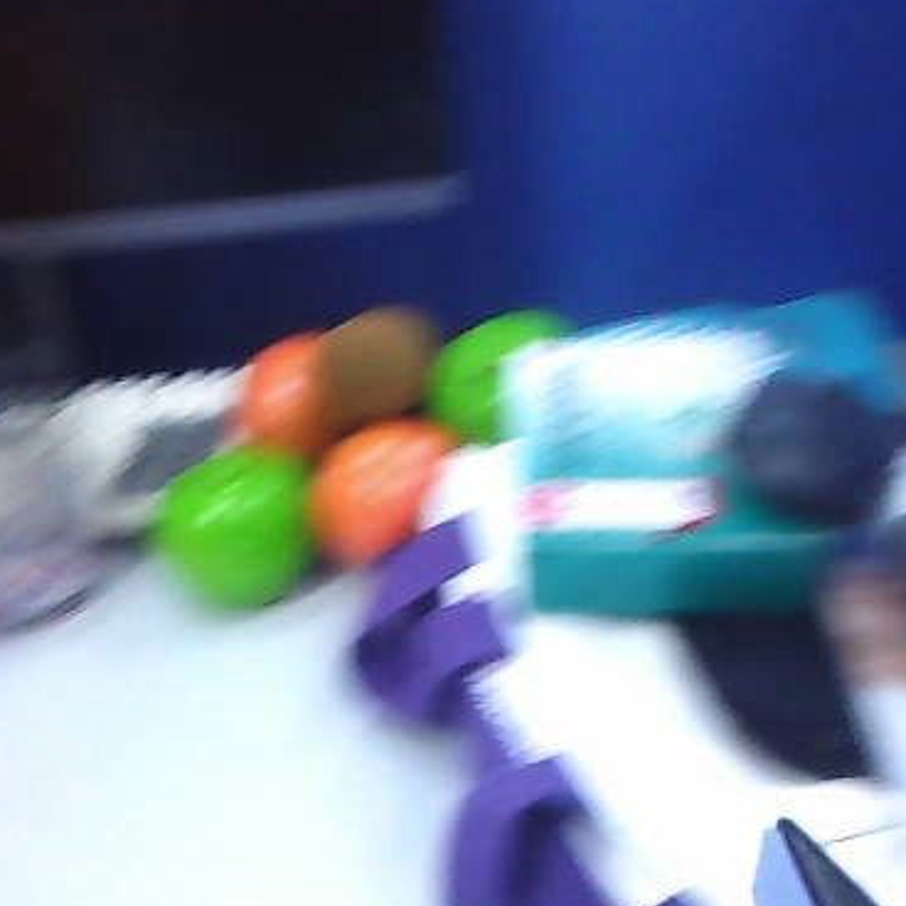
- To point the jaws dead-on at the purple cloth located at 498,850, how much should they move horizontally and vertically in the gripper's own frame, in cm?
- 2.4 centimeters right, 19.6 centimeters down
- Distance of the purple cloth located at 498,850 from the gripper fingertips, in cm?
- roughly 24.6 centimeters
